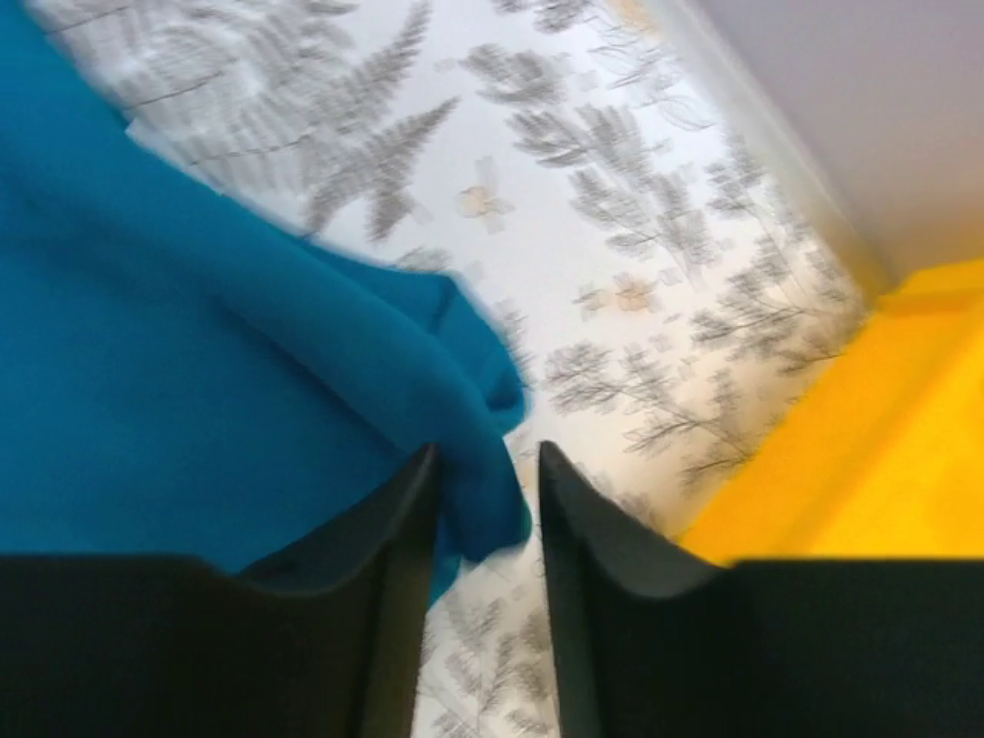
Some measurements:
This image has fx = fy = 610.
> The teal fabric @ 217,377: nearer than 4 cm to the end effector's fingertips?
No.
